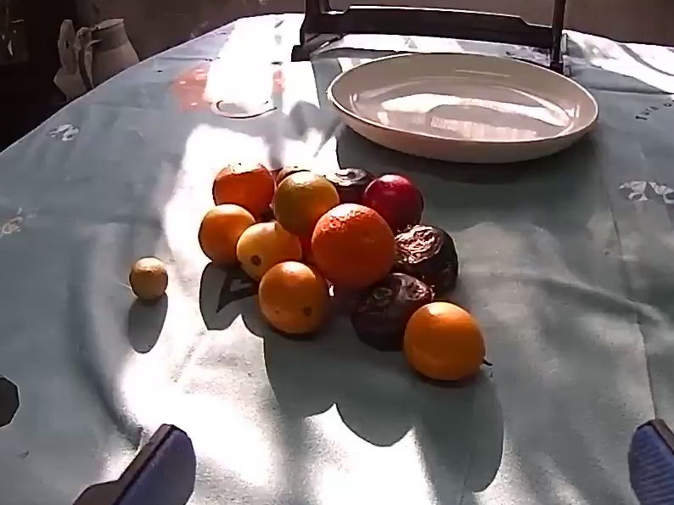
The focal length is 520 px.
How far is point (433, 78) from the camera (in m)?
0.554
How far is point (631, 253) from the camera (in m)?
0.320
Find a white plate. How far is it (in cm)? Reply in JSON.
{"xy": [428, 105], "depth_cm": 50.8}
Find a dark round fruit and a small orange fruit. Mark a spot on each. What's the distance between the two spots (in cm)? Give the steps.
Dark round fruit: at (385, 308), depth ≈ 26.1 cm
Small orange fruit: at (291, 293), depth ≈ 25.7 cm
Offset in the image plane ≈ 4.8 cm
Depth offset = 26.1 − 25.7 = 0.4 cm
Total distance = √(offset in the image plane² + depth offset²) = √(4.8² + 0.4²) = 4.8 cm
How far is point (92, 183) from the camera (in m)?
0.403
